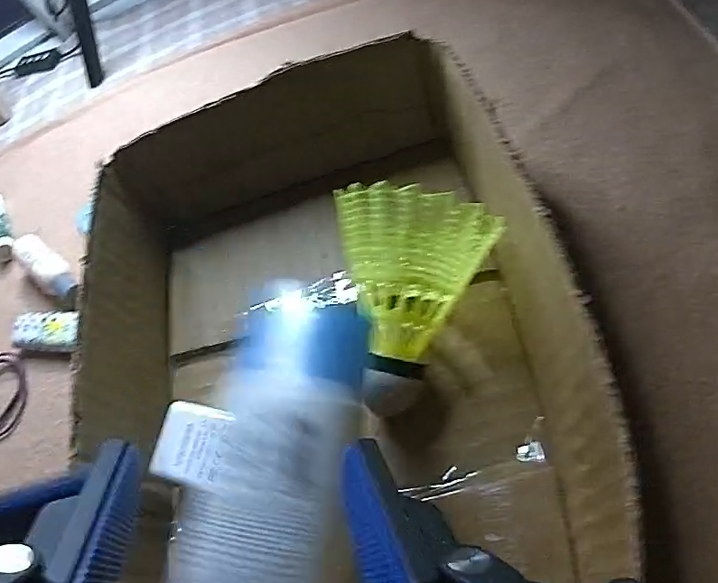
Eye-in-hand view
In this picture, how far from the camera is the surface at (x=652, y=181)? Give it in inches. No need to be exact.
Depth: 9 in.
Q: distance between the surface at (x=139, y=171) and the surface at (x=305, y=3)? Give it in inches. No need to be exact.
8 in or so.
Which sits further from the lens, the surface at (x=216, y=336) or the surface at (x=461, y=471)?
The surface at (x=216, y=336) is the more distant one.
